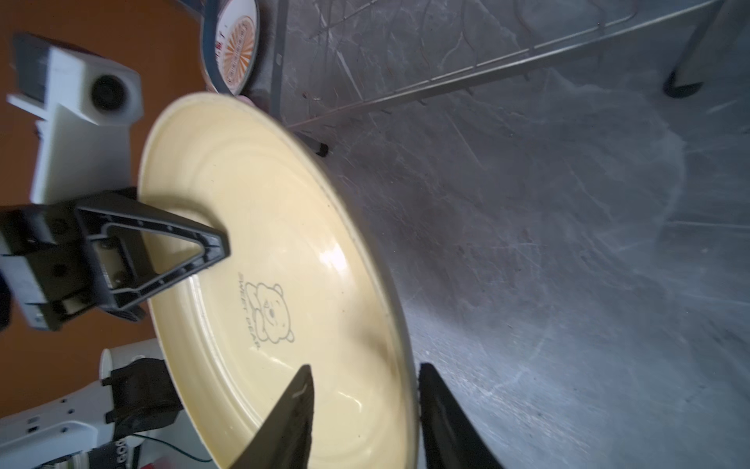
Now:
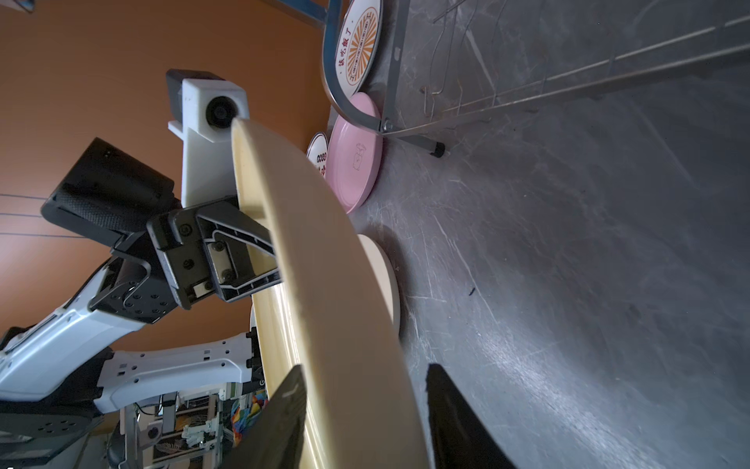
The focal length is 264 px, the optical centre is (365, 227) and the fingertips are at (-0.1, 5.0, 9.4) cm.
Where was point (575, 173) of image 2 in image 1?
[420, 162]
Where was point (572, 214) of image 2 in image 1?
[421, 192]
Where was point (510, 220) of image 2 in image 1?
[383, 202]
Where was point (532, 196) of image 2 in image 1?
[396, 182]
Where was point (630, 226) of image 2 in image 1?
[453, 194]
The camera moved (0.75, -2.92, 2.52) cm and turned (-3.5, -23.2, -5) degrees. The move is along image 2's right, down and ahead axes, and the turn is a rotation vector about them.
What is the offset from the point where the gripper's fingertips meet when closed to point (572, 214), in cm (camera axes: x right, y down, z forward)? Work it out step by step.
In image 1: (421, 192)
Lens distortion: small
Corrected for the turn = (421, 192) rotated by (3.5, 23.2, 5) degrees = (557, 178)
Shift in y = 178 − 214 = -36 px
Pixels from centre = 178 − 227 = -49 px
Depth = (focal length × move down − pixels from centre × move ahead) ÷ shift = (264 × (-2.92) − (-49) × 2.52) ÷ (-36) = (-770.88 − (-123.48)) ÷ (-36) = -647.4 ÷ (-36) = 18.0 cm
Right of the camera = (x − centre x) × depth ÷ focal length = (572 − 365) × 18.0 ÷ 264 = 14.1 cm
Down from the camera = (y − centre y) × depth ÷ focal length = (214 − 227) × 18.0 ÷ 264 = -0.9 cm
From the fingertips = (right, down, depth) − fingertips = (14.1, -0.9, 18.0) − (-0.1, 5.0, 9.4) = (14.2, -5.9, 8.6) cm
Would closing now pinch that exact spot? no
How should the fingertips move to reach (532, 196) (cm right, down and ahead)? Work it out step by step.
In image 1: (396, 182)
Lens distortion: small, but non-square pixels can throw off triangulation
Depth by eye ≈ 21.2 cm
Right of the camera ≈ 13.4 cm
Down from the camera ≈ -2.3 cm
From the fingertips = (right, down, depth) − fingertips = (13.4, -2.3, 21.2) − (-0.1, 5.0, 9.4) = (13.5, -7.3, 11.8) cm
Would closing now pinch that exact spot? no
